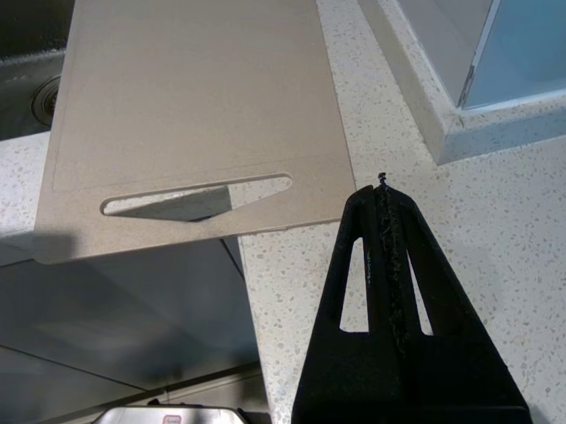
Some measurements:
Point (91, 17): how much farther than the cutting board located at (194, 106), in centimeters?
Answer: The distance from the camera to point (91, 17) exceeds that to the cutting board located at (194, 106) by 8.2 cm.
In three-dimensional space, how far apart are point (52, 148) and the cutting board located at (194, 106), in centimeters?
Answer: Straight-line distance, point (52, 148) to the cutting board located at (194, 106): 13.2 cm.
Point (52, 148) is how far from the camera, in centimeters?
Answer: From where the picture was taken, point (52, 148) is about 42.2 cm away.
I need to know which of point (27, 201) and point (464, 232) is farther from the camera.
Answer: Of point (27, 201) and point (464, 232), the one sitting further away is point (27, 201).
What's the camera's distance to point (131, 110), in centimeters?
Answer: From the lens, point (131, 110) is about 43.1 cm away.
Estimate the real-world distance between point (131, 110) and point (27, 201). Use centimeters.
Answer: Between point (131, 110) and point (27, 201), the distance is 11.9 cm.
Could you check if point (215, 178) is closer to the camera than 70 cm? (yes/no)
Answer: Yes
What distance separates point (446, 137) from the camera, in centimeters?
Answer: The camera is separated from point (446, 137) by 32.7 cm.
